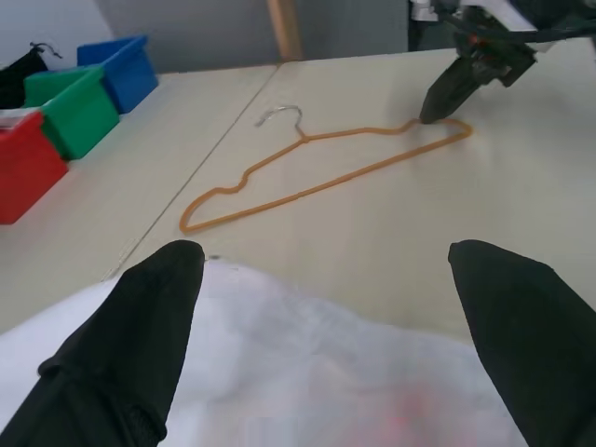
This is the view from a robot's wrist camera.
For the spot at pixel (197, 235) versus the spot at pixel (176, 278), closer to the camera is the spot at pixel (176, 278).
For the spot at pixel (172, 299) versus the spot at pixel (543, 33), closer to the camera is the spot at pixel (172, 299).
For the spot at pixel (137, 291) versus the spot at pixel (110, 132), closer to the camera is the spot at pixel (137, 291).
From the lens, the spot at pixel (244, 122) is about 44.5 cm away.
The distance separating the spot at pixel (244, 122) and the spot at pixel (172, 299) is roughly 39.6 cm.
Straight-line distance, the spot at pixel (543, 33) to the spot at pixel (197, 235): 28.1 cm.
